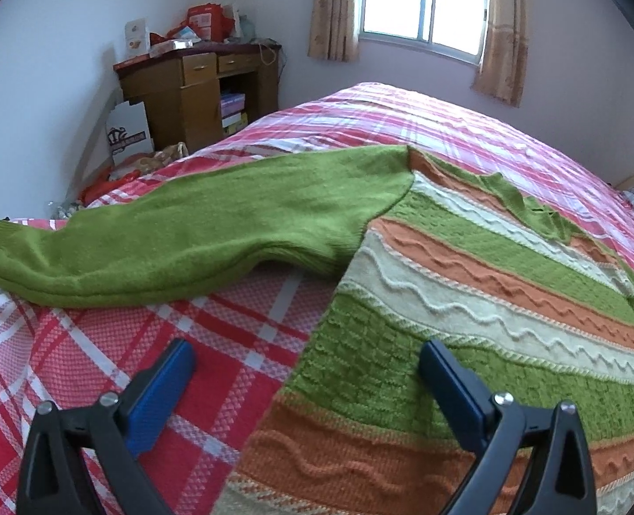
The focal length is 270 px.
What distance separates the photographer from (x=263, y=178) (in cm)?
17.8

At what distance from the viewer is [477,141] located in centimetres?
44.0

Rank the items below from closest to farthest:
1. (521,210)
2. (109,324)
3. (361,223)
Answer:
(109,324)
(361,223)
(521,210)

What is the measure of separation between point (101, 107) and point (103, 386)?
1.694 m

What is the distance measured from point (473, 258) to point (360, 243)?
0.262 ft

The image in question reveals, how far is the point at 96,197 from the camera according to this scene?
969 mm

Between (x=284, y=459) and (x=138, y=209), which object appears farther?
(x=138, y=209)

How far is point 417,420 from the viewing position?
8.2 centimetres

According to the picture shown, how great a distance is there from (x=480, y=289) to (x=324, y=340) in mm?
97

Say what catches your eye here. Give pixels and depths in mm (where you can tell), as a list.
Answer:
- curtained window (423, 4)
- wooden desk (198, 92): 1106 mm
- red plaid bedspread (92, 361): 85 mm
- knitted sweater (466, 282): 133 mm

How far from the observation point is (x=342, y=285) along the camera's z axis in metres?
0.110

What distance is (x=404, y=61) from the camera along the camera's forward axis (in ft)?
4.926

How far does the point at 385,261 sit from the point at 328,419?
0.075 meters

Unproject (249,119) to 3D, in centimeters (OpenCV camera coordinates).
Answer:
(-49.3, -103.5, 176.5)

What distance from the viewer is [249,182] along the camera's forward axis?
17.4cm

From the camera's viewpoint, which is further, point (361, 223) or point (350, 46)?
point (350, 46)

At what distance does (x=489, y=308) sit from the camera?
12.2 centimetres

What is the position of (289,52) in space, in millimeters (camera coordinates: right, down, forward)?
(-192, -1622, 1654)
